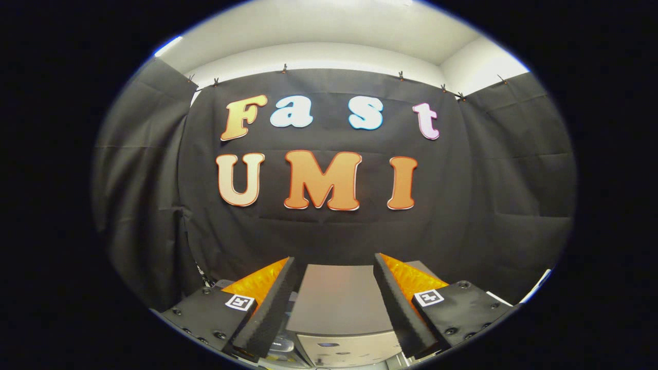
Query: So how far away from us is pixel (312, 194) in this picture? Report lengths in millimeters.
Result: ~796 millimetres.
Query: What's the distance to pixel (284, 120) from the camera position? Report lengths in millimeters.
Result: ~810 millimetres.
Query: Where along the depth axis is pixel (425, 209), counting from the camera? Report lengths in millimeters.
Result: ~799 millimetres.
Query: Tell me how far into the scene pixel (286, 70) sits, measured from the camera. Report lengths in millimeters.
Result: ~817 millimetres.
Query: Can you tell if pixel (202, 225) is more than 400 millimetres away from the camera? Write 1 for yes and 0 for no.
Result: 1
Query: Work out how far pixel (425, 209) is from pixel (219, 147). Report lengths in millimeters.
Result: ~1252 millimetres.
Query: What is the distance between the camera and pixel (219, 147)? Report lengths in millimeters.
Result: ~784 millimetres.
